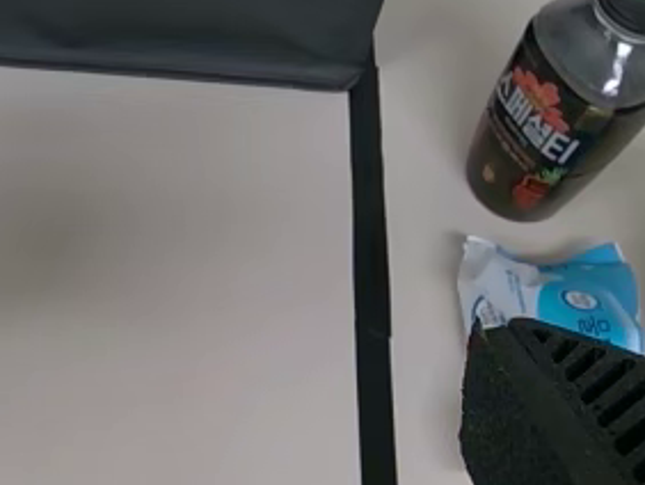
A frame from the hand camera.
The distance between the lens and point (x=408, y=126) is 54.8 cm.
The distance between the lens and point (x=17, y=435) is 42.1 cm.
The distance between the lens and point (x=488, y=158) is 50.5 cm.
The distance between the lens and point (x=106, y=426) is 43.1 cm.
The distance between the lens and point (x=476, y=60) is 58.1 cm.
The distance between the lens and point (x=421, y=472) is 44.8 cm.
